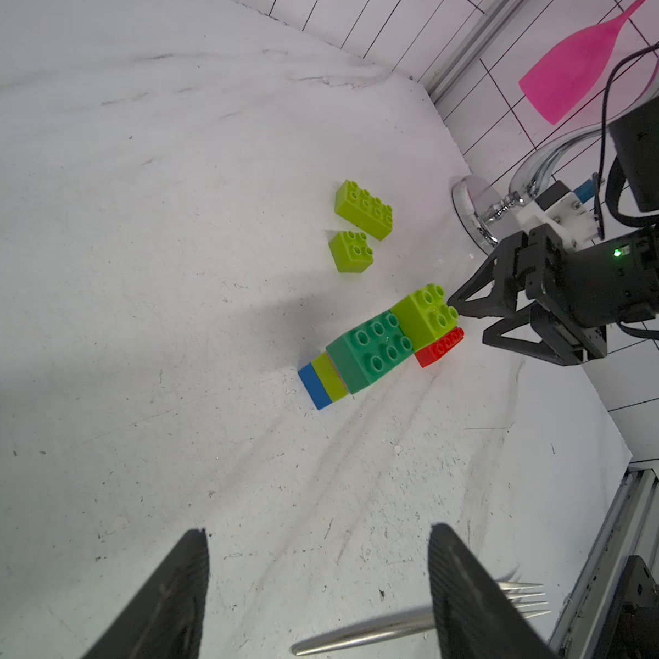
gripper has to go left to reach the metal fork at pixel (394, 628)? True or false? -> false
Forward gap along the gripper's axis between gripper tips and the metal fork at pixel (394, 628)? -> About 7.0 centimeters, forward only.
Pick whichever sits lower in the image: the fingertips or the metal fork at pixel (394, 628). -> In the image, the metal fork at pixel (394, 628) appears lower than the fingertips.
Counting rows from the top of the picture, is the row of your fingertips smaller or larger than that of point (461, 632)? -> The row number is smaller for the fingertips.
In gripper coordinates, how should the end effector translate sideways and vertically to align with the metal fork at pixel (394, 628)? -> Shift 5.3 centimeters right and 18.1 centimeters down.
